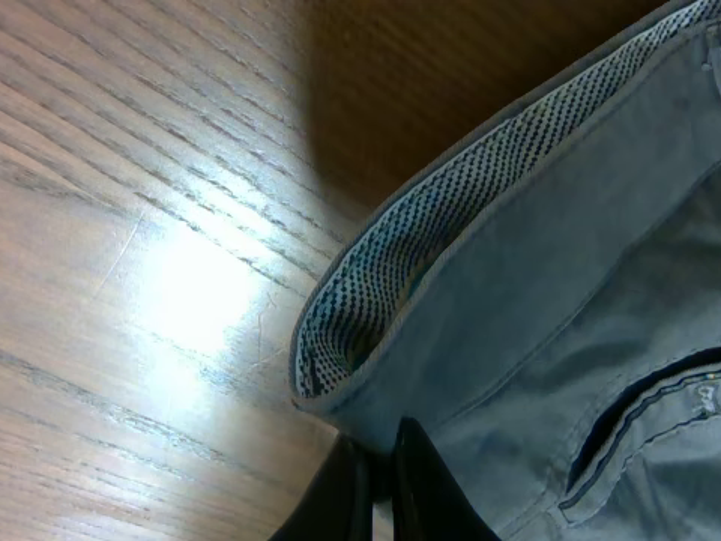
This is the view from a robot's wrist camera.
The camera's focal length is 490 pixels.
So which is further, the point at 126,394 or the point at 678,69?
The point at 126,394
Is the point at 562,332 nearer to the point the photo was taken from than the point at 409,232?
No
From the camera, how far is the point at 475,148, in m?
0.126 meters
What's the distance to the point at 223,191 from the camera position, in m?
0.142 meters
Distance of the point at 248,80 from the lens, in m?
0.130 meters
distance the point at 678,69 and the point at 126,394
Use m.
0.199 meters
